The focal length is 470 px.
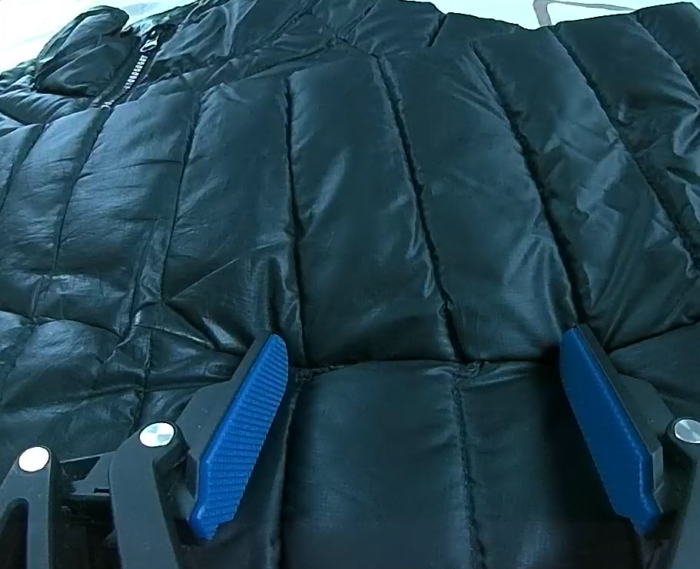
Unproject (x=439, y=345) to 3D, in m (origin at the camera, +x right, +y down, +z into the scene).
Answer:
(0.022, 0.015, 0.115)

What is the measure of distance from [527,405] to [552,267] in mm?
39

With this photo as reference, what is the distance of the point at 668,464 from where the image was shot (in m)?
0.063

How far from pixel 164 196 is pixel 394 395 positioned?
0.105 meters

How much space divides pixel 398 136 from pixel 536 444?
0.106 m

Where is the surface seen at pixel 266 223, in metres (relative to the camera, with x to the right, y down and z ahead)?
(-0.026, -0.018, 0.144)

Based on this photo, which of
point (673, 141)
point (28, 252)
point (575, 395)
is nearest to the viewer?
point (575, 395)

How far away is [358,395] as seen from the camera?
0.371ft

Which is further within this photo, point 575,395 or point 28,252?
point 28,252

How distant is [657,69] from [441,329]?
0.135 m

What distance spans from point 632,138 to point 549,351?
82 millimetres

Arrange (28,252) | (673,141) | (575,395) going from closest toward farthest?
(575,395), (673,141), (28,252)

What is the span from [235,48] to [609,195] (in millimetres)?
192

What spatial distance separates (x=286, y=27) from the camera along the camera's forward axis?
227 millimetres

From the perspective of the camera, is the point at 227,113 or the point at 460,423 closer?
the point at 460,423

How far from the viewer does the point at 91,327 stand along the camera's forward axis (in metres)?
0.133

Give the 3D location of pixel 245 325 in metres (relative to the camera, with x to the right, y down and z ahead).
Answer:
(-0.028, 0.011, 0.127)

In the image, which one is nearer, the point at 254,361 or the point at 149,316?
the point at 254,361

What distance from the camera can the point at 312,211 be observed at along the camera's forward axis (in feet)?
0.470

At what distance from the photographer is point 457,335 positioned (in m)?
0.115

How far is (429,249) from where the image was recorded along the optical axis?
12.8 centimetres

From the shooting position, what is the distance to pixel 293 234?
140 mm

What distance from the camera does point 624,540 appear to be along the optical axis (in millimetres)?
77
